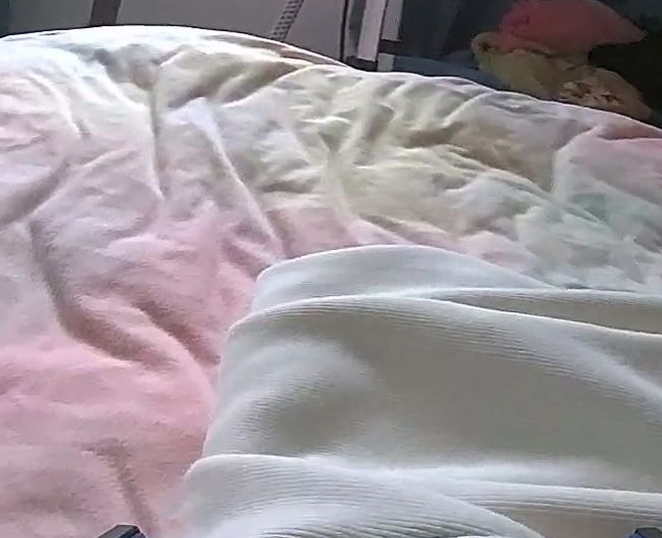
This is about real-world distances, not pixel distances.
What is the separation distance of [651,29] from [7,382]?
1557 millimetres

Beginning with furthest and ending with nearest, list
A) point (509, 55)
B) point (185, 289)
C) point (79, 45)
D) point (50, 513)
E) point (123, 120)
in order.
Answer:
point (509, 55) > point (79, 45) > point (123, 120) > point (185, 289) > point (50, 513)

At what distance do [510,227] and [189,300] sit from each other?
231 millimetres

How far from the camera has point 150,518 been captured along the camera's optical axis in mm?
232

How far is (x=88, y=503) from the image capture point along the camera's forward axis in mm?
231

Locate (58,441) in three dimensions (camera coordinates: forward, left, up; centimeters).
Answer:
(25.4, 10.0, -6.1)

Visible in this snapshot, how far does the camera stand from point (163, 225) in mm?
402

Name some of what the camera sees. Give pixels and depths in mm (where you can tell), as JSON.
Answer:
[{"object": "rumpled pastel duvet", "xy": [1, 297], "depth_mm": 325}, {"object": "cream ribbed-knit garment", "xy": [582, 417]}]

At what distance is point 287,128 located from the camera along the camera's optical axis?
54.4cm

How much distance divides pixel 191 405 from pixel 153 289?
8.1 centimetres

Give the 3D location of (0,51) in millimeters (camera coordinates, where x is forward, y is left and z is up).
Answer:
(601, 296, 198)

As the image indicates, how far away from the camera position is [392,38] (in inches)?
48.37

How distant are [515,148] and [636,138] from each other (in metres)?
0.143

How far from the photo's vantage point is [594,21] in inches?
56.19

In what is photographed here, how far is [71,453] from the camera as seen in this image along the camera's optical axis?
24.9 cm

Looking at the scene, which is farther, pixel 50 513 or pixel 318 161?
pixel 318 161

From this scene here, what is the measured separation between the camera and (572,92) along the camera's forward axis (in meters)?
1.299

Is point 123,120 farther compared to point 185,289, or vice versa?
point 123,120
